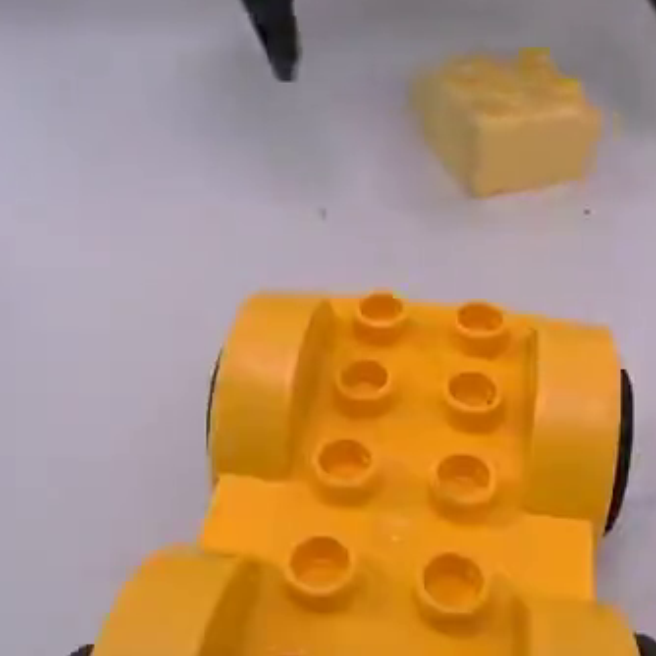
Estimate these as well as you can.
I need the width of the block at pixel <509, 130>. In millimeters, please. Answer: 46 mm
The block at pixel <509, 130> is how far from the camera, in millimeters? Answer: 183 mm
